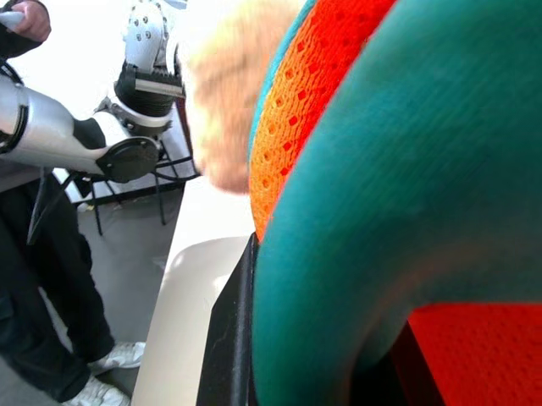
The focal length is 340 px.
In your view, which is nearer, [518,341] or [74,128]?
[518,341]

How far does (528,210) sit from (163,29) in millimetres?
310

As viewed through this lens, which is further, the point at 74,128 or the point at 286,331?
the point at 74,128

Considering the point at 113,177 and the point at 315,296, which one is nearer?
the point at 315,296

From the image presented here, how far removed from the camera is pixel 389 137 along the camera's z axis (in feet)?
0.157

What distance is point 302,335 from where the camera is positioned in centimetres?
5.6

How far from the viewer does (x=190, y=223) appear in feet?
1.827

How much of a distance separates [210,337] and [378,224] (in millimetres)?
40

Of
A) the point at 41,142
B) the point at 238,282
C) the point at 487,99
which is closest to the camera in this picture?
the point at 487,99

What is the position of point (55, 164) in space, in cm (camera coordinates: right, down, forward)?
(-20.0, -3.6, 31.4)

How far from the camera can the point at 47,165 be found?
12.30 inches

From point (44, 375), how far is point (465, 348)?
1105mm

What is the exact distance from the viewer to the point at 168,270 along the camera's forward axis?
0.463 meters

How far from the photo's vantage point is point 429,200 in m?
0.050

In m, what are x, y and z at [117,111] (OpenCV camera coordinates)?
(-0.146, -0.090, 0.325)

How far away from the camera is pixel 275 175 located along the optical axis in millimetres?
69

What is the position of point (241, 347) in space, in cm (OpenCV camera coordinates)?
(-0.4, 2.6, 6.1)

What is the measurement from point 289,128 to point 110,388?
3.698ft

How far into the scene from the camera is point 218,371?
5.9cm

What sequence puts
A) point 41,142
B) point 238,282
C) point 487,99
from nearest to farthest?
point 487,99 < point 238,282 < point 41,142

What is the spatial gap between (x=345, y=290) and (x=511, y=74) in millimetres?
39

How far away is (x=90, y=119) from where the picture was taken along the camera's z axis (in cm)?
32.0

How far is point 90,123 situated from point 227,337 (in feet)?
1.046
